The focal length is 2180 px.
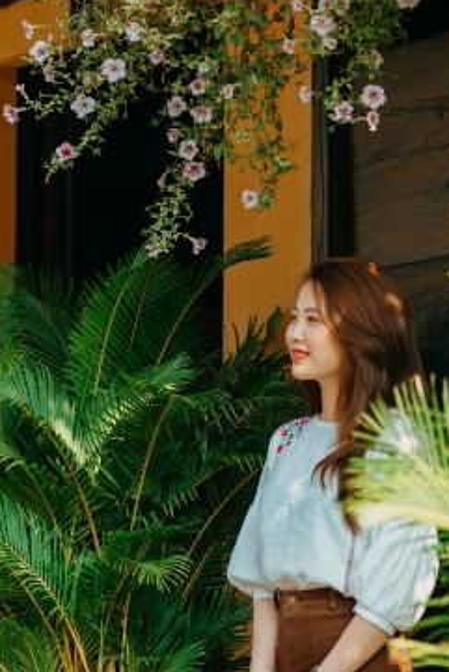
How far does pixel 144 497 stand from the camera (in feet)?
18.2

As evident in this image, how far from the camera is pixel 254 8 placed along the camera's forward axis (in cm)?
513

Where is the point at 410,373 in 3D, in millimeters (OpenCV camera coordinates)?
(398, 79, 4674)

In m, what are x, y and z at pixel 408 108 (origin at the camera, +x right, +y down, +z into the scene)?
(0.49, -0.61, 5.81)

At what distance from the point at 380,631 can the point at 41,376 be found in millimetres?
1338

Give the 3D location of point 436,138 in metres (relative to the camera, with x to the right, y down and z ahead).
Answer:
(0.56, -0.52, 5.72)

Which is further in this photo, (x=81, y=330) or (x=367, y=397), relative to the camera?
(x=81, y=330)

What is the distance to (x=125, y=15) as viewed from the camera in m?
5.17

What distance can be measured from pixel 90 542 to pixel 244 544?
806 mm

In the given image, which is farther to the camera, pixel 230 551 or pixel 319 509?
pixel 230 551

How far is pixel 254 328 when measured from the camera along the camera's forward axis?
5.93 meters

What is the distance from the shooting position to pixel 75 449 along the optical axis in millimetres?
5339

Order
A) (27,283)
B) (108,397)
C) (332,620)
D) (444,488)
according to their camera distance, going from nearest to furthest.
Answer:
(444,488) → (332,620) → (108,397) → (27,283)

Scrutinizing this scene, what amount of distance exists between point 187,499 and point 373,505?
210 cm

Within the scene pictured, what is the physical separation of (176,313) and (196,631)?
0.83 m

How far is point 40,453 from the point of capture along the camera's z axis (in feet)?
18.2

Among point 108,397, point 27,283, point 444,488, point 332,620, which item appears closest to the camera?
point 444,488

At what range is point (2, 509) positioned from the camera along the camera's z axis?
17.5 feet

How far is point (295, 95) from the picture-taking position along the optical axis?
604 cm

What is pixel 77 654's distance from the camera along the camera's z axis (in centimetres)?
540

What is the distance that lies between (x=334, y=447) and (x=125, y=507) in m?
0.99

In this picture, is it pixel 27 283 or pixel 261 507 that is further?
pixel 27 283

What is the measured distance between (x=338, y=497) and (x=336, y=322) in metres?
0.38
